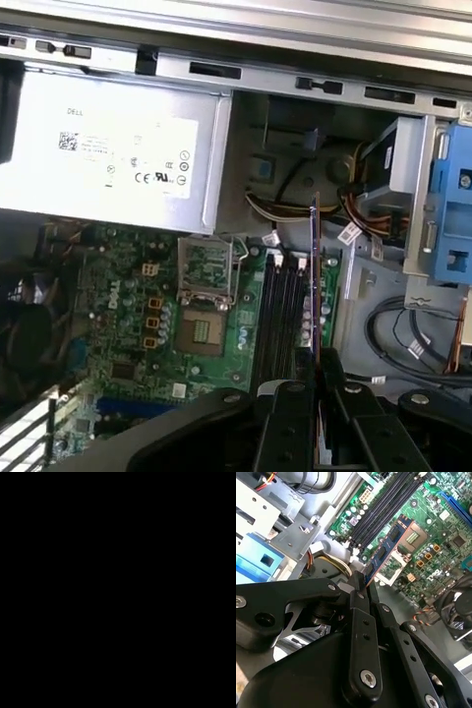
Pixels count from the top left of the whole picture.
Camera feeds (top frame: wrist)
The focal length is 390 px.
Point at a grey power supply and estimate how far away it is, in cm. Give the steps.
Pixel: (101, 158)
Opposite edges: (13, 138), (209, 163)
Size in the image = √((209 - 13)² + (163 - 138)²) = 198 px
True size ≈ 10.8 cm
Distance = focal length · true size / size in the image = 390 · 10.8 / 198 = 21.3 cm
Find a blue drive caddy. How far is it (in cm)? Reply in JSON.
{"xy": [469, 211], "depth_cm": 20.9}
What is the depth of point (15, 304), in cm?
24.0
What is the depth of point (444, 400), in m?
0.10
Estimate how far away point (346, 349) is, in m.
0.38
